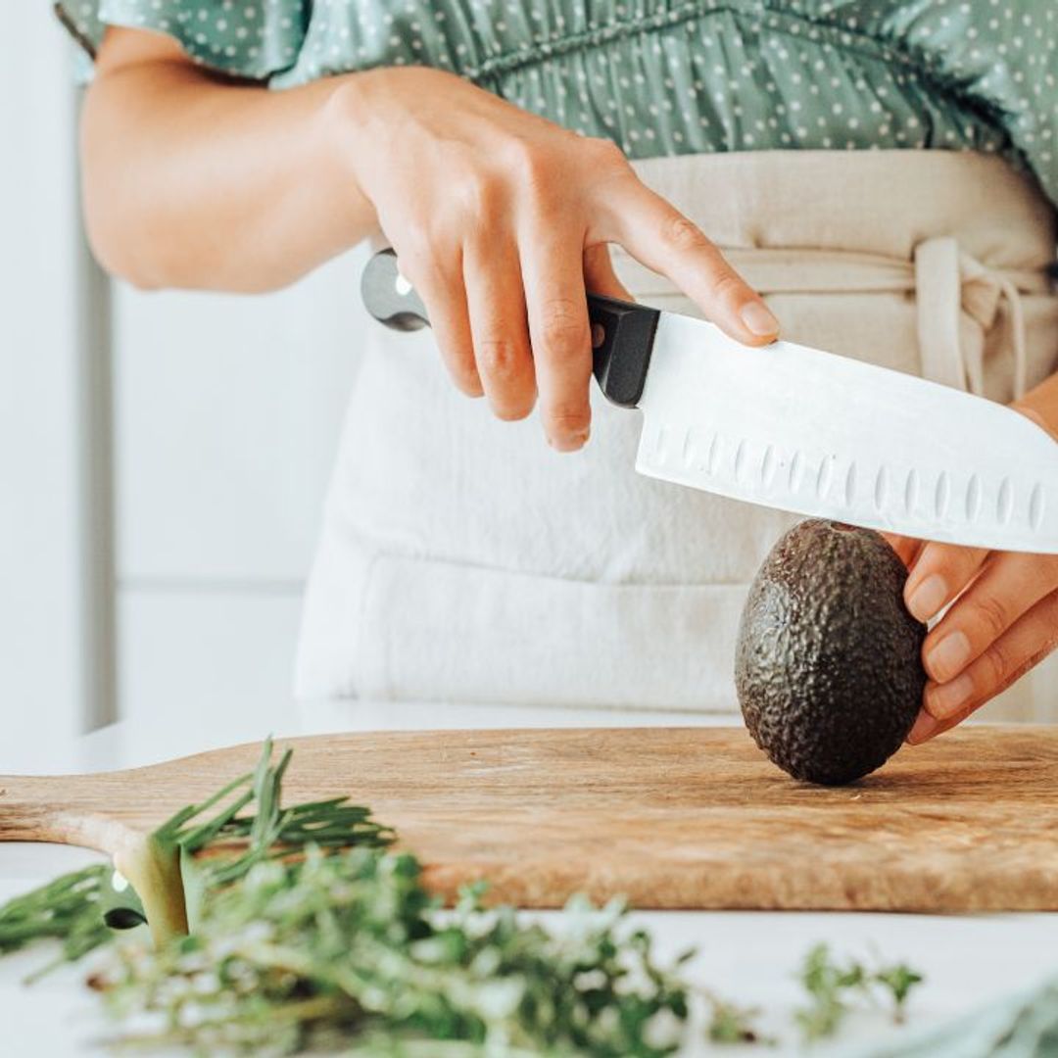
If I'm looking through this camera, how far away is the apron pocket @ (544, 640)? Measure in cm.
116.0
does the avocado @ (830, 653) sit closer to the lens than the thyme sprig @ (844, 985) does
No.
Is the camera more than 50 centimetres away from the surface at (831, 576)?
Yes.
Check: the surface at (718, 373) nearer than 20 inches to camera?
No.
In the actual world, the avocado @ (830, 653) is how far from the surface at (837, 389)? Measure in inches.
4.3
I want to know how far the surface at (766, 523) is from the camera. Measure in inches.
45.1
